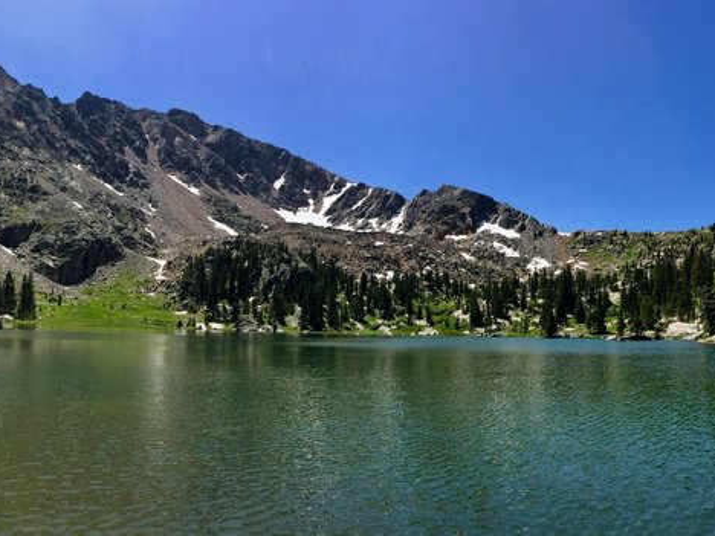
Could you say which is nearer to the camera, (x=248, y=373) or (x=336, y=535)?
(x=336, y=535)

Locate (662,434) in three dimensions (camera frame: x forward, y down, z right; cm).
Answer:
(4136, 1000, 1817)

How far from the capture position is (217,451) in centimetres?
3387

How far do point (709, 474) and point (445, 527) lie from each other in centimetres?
1590

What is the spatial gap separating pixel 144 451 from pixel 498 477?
17296 mm

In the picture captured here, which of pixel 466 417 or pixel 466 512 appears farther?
pixel 466 417

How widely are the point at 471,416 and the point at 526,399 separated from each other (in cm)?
1097

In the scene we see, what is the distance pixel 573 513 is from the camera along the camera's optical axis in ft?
83.3

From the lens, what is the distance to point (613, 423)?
147 feet

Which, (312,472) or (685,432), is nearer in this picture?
(312,472)

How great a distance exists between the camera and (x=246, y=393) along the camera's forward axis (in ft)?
188

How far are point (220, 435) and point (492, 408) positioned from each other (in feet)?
72.0

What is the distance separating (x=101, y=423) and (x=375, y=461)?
18009 millimetres

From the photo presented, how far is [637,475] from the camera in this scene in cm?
3152

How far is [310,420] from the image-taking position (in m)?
43.8

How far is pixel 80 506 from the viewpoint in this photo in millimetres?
23621

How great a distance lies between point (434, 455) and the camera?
34.5m

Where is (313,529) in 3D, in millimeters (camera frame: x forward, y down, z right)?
(22618, 8903, -1516)

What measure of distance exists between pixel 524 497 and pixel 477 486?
221 cm

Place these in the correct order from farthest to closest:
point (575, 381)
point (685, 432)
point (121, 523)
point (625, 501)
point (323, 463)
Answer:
1. point (575, 381)
2. point (685, 432)
3. point (323, 463)
4. point (625, 501)
5. point (121, 523)

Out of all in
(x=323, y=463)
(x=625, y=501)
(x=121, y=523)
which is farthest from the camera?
(x=323, y=463)

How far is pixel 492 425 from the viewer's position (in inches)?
1713

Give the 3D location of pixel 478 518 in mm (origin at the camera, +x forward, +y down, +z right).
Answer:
(24502, 9086, 4348)
